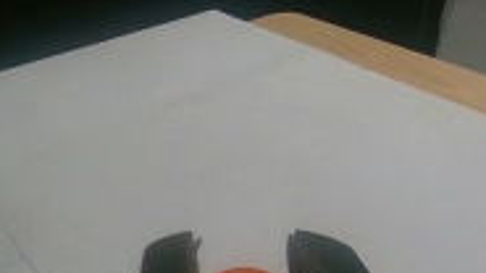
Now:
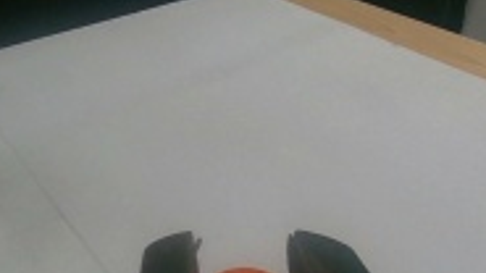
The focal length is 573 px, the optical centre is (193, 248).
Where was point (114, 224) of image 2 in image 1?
[77, 264]
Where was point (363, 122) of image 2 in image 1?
[334, 149]
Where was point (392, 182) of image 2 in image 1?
[363, 212]
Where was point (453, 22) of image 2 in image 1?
[427, 44]
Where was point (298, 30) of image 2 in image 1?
[268, 56]
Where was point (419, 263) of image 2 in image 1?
out of view
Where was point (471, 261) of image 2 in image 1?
out of view
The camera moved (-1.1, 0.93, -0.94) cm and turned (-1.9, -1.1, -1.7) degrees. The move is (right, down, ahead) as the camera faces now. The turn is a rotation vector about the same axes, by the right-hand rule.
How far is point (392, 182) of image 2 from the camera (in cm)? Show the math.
In image 1: (363, 212)
Lens distortion: small
Without the rotation = (363, 212) rotated by (1.9, 1.1, 1.7) degrees = (377, 198)
Shift in y = 198 - 182 = 16 px
Pixels from centre = 198 - 248 = -50 px
Depth = (focal length * move down - pixels from centre * move ahead) / shift = (573 * 0.93 - (-50) * (-0.94)) / 16 = (532.89 - 47) / 16 = 485.89 / 16 = 30.4 cm
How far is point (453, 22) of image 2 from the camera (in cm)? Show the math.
In image 1: (427, 44)
Lens distortion: small
Without the rotation = (427, 44) rotated by (1.9, 1.1, 1.7) degrees = (449, 28)
Shift in y = 28 - 22 = 6 px, too small to triangulate
Depth ≈ 160.6 cm
